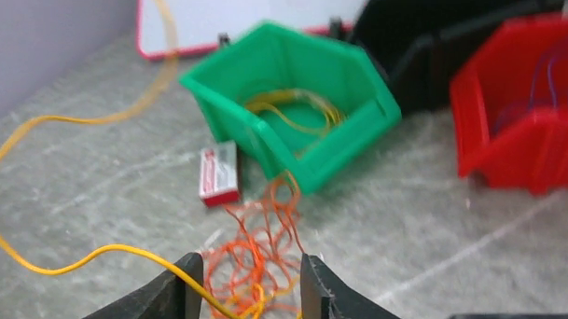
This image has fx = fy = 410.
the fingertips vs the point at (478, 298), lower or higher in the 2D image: higher
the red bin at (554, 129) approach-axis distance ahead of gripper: 125mm
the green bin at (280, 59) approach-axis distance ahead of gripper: 331mm
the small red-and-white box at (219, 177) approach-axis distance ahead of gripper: 197mm
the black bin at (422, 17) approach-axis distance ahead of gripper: 358mm
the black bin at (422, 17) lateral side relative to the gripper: right
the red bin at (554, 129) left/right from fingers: 189mm to the right
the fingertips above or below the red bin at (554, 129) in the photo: below
